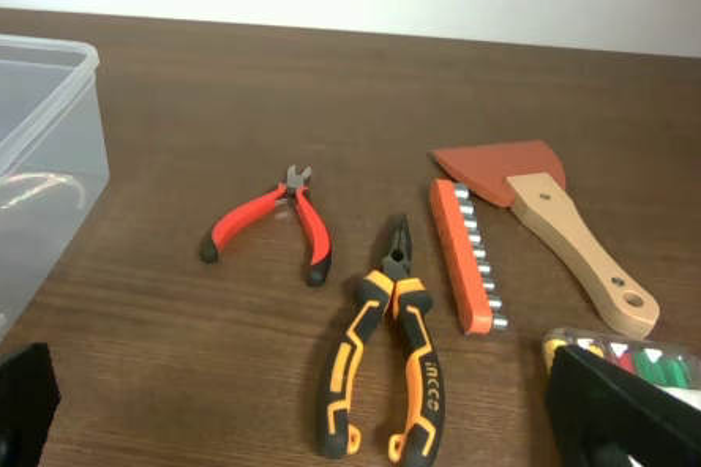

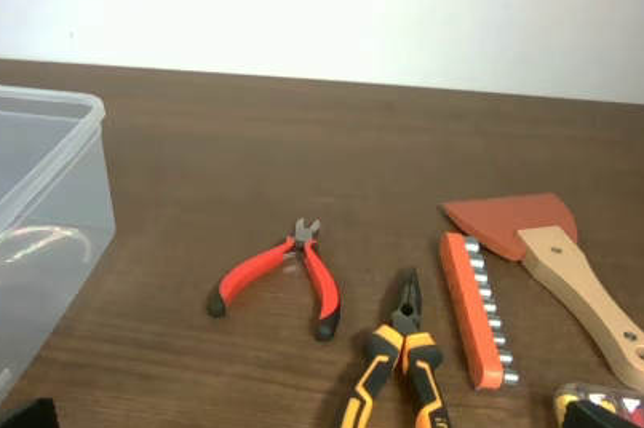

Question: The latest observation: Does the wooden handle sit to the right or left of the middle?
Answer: right

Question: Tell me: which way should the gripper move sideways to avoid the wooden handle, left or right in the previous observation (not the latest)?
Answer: left

